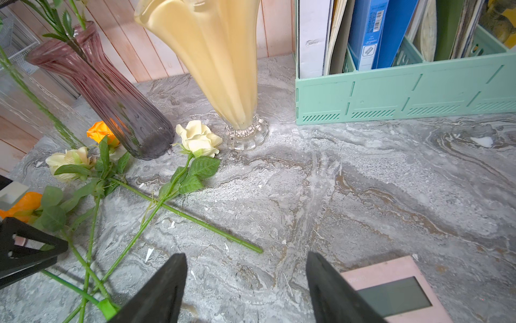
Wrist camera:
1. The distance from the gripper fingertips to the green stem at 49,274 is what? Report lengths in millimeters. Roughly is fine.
approx 399mm
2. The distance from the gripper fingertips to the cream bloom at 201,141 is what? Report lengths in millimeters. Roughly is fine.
approx 244mm
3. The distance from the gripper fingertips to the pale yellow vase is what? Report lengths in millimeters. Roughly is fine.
approx 189mm
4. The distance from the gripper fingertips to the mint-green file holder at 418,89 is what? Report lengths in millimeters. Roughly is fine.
approx 323mm
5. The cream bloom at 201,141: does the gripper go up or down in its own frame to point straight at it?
down
